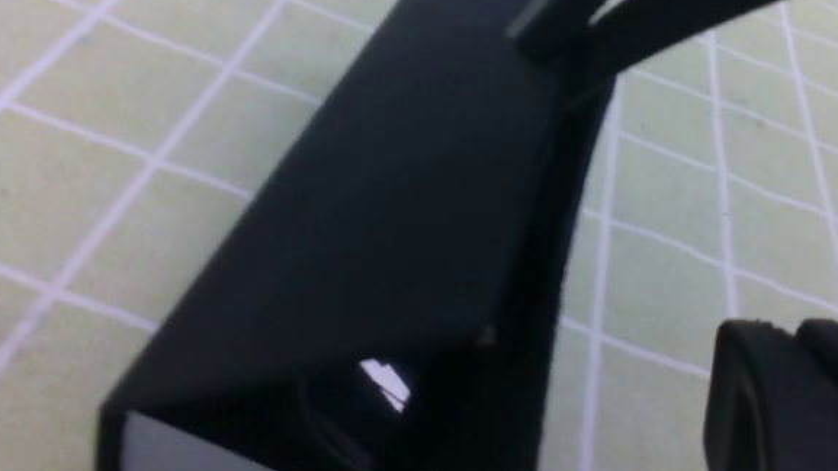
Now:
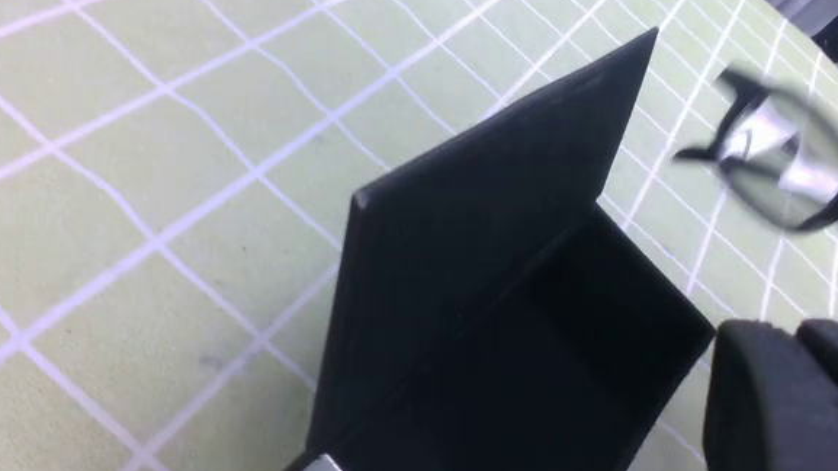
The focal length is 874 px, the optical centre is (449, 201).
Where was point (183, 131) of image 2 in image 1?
out of view
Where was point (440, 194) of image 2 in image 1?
moved
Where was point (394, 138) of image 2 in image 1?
[190, 15]
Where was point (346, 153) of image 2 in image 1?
[127, 47]
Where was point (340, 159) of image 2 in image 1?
[120, 55]
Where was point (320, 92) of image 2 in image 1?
out of view
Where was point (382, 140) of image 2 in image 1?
[174, 20]
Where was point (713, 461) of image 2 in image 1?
on the gripper
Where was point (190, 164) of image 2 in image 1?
out of view
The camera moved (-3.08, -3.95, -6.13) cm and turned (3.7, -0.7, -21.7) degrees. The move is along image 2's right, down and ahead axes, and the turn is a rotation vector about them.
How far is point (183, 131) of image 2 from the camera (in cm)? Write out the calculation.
In image 1: out of view, so can't triangulate
Depth ≈ 27.4 cm
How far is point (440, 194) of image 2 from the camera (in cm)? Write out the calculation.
In image 1: it moved, so can't triangulate
Depth ≈ 18.4 cm
